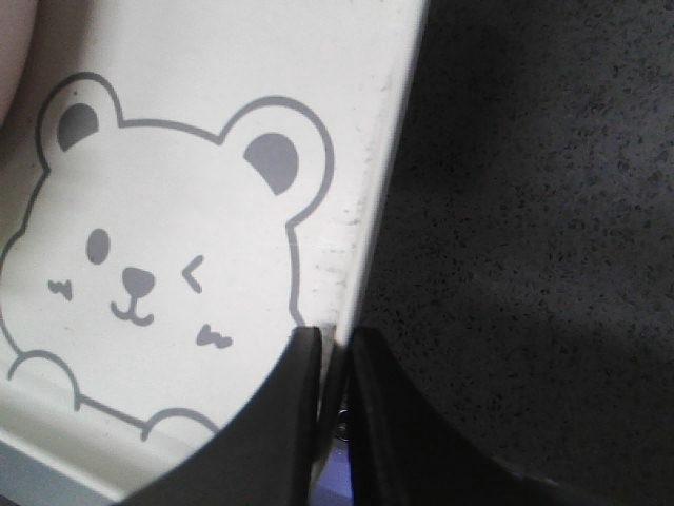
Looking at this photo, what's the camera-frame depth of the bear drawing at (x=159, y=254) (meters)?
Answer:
That's 0.15 meters.
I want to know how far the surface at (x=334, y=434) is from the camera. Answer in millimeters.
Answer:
Approximately 112 millimeters.
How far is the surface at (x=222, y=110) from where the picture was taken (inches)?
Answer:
6 inches, roughly.
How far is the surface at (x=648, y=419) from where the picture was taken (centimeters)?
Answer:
Somewhere near 20 centimeters.
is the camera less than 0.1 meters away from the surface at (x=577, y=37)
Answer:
no
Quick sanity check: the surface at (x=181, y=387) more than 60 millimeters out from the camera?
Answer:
yes
